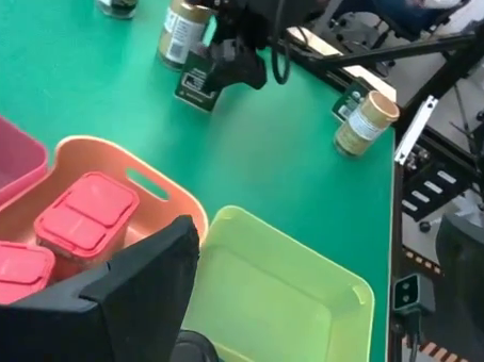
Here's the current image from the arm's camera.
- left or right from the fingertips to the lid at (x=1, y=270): Left.
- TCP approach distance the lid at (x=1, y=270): 76mm.
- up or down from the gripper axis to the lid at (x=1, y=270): Down.
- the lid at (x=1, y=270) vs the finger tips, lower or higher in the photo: Lower.
